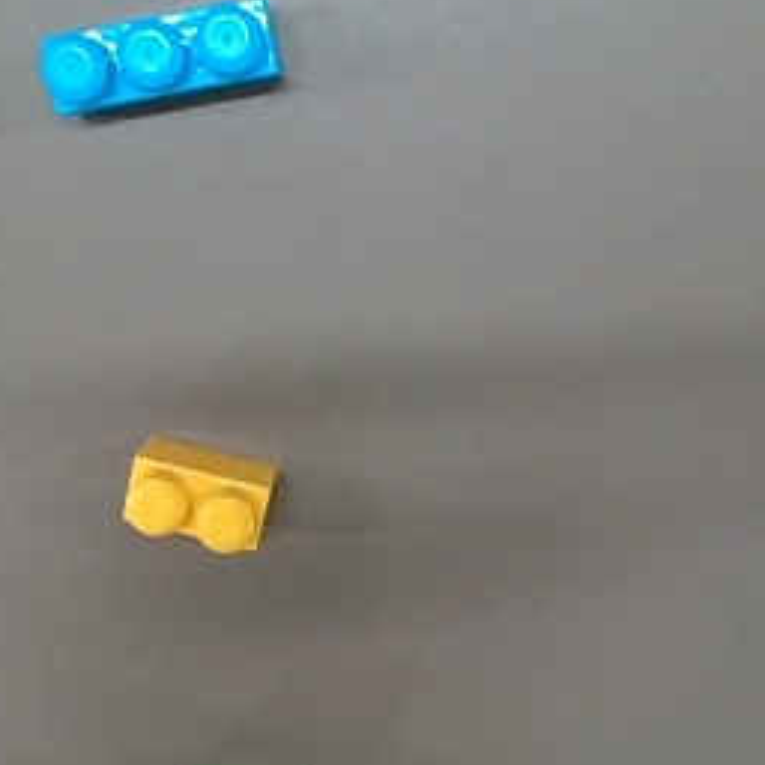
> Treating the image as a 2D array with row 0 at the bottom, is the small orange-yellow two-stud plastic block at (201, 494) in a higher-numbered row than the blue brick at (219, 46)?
No.
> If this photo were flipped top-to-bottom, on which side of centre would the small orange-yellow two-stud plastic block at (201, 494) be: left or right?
Left.
